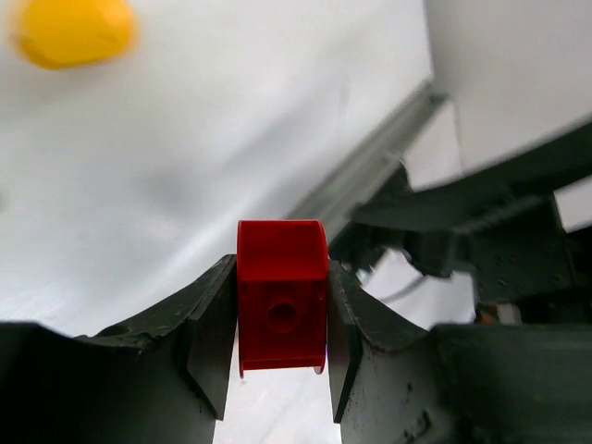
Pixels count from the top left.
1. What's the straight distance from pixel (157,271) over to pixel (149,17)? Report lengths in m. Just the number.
0.191
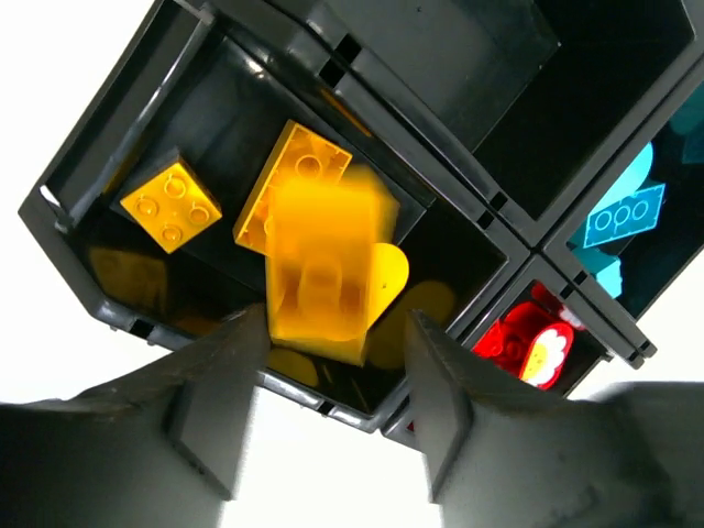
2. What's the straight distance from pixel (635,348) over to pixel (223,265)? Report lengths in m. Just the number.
0.250
